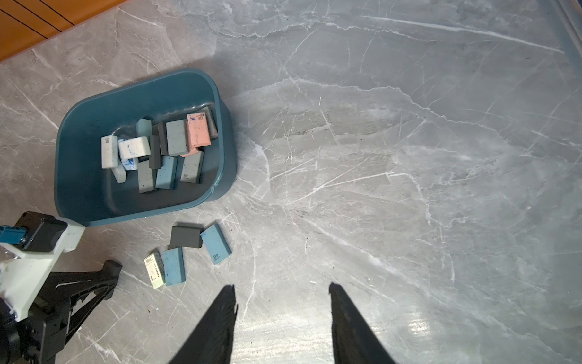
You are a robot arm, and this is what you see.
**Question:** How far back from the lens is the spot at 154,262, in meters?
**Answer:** 0.298 m

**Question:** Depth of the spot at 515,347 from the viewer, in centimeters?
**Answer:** 23.6 cm

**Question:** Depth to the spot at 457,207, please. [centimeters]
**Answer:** 25.7 cm

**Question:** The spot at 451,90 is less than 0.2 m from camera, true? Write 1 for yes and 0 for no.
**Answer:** 0

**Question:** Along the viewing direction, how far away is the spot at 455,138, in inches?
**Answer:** 10.5 in

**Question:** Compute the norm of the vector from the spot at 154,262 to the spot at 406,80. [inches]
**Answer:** 16.1 in

